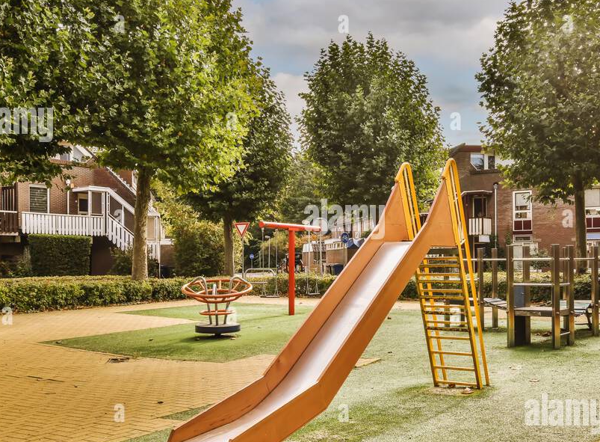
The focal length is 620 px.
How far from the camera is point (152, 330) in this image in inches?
604

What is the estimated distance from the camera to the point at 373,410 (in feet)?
22.5

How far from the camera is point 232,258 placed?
96.8ft

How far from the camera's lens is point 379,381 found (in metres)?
8.61

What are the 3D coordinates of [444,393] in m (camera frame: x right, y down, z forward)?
(1.83, 2.17, 7.64)

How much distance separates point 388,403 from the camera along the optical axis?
7.21m

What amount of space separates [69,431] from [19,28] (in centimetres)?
1450

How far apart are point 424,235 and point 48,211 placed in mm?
34267

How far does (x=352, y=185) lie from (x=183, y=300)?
10281 mm

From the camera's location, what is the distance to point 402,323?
50.9 ft

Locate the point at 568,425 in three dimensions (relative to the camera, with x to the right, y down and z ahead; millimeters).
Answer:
(2657, 2013, 5872)

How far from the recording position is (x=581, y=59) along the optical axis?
20781mm

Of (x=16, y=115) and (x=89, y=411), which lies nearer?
(x=89, y=411)

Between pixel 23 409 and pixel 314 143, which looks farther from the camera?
pixel 314 143

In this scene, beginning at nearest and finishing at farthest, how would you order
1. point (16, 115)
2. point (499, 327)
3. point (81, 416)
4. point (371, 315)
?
point (371, 315)
point (81, 416)
point (499, 327)
point (16, 115)

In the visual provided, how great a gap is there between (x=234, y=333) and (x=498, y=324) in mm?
6077

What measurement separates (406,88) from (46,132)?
20168 millimetres

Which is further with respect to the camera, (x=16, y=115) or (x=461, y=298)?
(x=16, y=115)

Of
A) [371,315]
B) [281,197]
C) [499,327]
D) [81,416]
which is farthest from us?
[281,197]

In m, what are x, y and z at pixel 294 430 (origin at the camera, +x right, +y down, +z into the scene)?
(-0.05, 1.66, 4.85)

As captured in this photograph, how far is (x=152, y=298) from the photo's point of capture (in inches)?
956

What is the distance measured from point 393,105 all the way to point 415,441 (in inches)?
1092

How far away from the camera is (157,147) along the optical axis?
20795 millimetres
